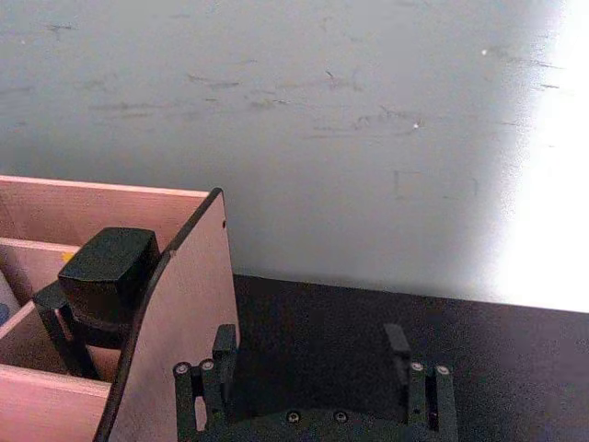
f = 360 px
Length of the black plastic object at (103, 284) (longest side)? 0.044 m
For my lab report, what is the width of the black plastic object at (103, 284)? 0.031 m
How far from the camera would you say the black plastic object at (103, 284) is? 0.138 m
